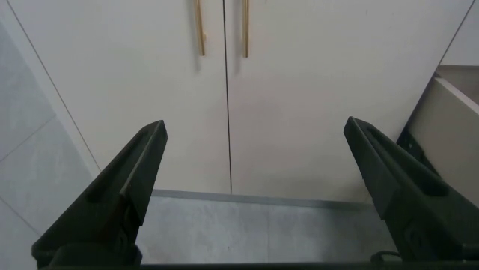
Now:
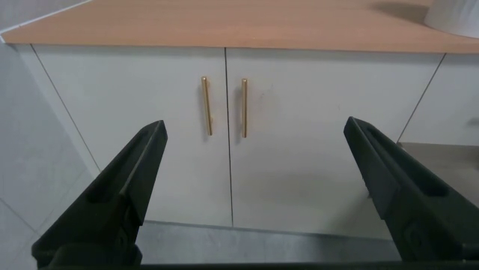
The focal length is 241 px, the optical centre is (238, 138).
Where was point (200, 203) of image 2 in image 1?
[192, 163]
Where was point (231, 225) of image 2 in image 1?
[230, 192]
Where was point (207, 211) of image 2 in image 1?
[201, 173]
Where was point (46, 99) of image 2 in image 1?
out of view
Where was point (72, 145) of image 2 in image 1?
[38, 85]
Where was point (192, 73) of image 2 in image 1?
out of view
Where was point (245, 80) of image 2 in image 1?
out of view
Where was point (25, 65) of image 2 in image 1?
out of view
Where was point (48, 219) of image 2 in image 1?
[3, 169]
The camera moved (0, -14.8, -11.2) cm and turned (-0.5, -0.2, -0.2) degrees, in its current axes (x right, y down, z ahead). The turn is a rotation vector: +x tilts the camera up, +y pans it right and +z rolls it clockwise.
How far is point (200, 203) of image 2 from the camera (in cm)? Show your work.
Match in image 1: (192, 163)
Lens distortion: small
Corrected for the turn = (192, 163) rotated by (0.5, 0.2, 0.2) degrees = (193, 161)
Disparity in y = 161 - 203 = -42 px
Pixels from centre = 161 - 138 = 23 px
Depth = (focal length * move down - pixels from centre * move ahead) / disparity = (241 * (-14.8) - 23 * (-11.2)) / (-42) = (-3566.8 - (-257.6)) / (-42) = -3309.2 / (-42) = 78.8 cm
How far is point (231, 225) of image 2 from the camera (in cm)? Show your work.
Match in image 1: (230, 192)
Lens distortion: small
Corrected for the turn = (230, 192) rotated by (0.5, 0.2, 0.2) degrees = (231, 190)
Disparity in y = 190 - 225 = -35 px
Pixels from centre = 190 - 138 = 52 px
Depth = (focal length * move down - pixels from centre * move ahead) / disparity = (241 * (-14.8) - 52 * (-11.2)) / (-35) = (-3566.8 - (-582.4)) / (-35) = -2984.4 / (-35) = 85.3 cm
